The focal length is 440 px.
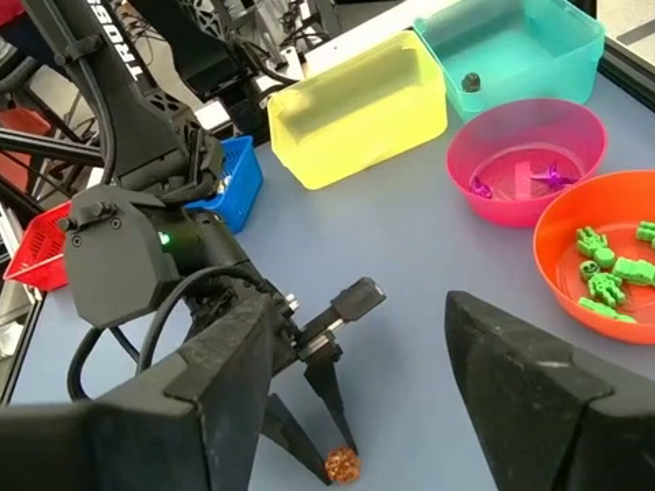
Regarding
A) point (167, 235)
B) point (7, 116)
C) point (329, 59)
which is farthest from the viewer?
point (7, 116)

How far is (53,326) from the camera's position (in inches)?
21.56

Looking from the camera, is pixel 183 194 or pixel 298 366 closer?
pixel 183 194

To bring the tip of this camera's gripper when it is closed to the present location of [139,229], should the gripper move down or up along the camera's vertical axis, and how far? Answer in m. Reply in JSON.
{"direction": "up", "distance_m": 0.026}

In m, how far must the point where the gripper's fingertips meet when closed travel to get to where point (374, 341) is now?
0.254

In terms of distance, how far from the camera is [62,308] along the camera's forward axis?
0.566 m

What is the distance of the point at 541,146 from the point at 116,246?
0.358 meters

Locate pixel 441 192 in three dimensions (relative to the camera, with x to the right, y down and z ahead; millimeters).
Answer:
(107, -50, 421)

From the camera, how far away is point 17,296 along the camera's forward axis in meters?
2.212

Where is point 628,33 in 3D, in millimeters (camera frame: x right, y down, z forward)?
(1091, -769, 1611)

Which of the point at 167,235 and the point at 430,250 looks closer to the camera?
the point at 167,235

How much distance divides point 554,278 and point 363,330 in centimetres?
14.7

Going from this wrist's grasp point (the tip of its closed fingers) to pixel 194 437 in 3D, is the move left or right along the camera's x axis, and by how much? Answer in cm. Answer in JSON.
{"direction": "left", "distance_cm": 2.5}

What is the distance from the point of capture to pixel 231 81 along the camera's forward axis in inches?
21.17

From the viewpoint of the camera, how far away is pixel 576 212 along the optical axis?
0.322 metres

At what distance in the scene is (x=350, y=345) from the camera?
0.361m

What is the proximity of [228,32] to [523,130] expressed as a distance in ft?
1.138

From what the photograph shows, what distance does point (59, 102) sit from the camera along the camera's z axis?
9.644 feet

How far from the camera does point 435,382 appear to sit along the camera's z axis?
1.034 feet

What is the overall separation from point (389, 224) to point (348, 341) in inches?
4.83

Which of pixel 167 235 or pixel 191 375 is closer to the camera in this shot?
pixel 191 375

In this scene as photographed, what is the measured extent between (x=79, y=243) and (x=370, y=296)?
0.603ft

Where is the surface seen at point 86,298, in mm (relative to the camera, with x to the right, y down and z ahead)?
(-135, 29, 243)

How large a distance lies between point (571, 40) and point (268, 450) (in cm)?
45.5

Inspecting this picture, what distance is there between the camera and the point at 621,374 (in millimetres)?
66

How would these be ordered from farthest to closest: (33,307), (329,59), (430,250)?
(329,59), (33,307), (430,250)

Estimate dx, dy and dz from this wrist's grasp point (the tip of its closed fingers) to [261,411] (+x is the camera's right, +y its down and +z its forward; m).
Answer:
(-0.021, 0.017, -0.018)
